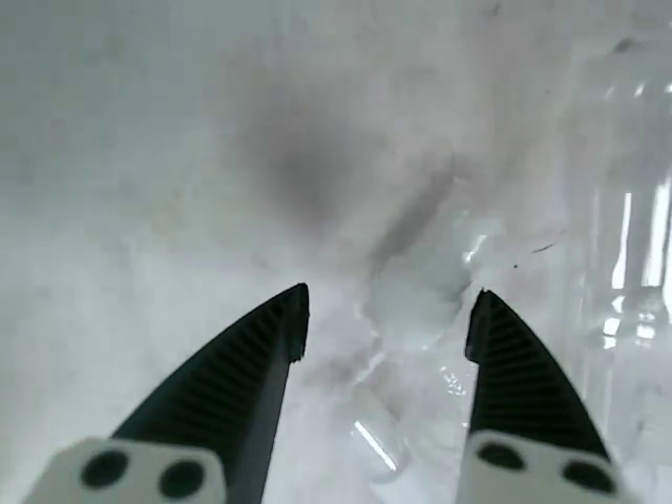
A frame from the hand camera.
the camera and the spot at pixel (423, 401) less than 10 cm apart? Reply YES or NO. NO
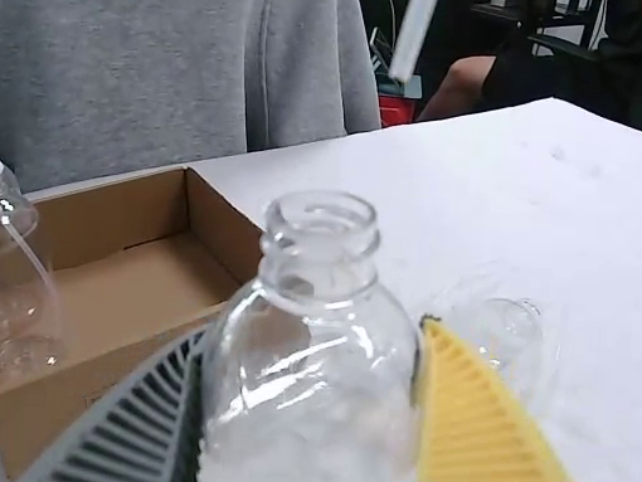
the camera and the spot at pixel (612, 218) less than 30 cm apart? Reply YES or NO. NO
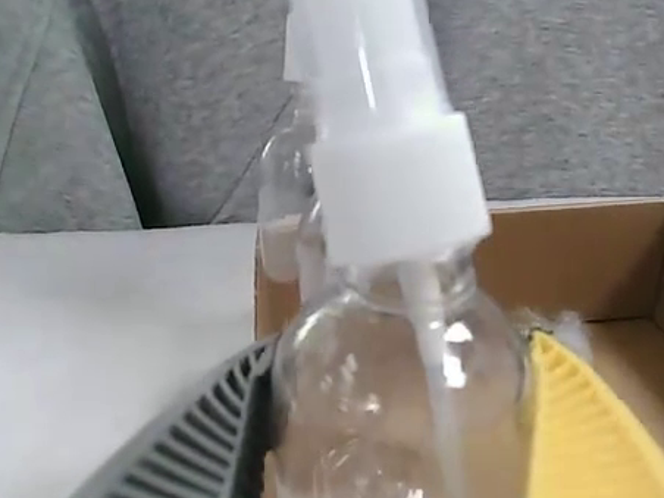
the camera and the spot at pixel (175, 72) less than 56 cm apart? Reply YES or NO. YES
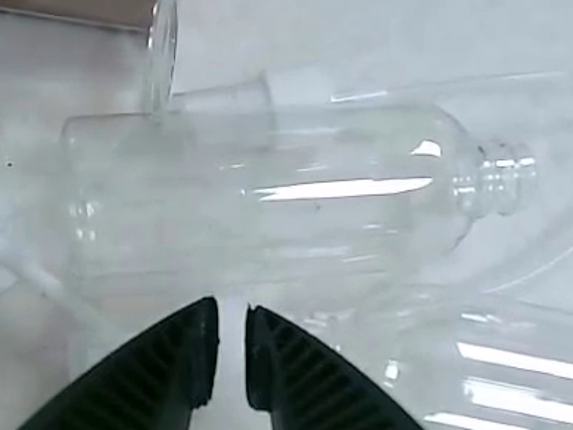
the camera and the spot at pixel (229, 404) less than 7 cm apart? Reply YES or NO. NO
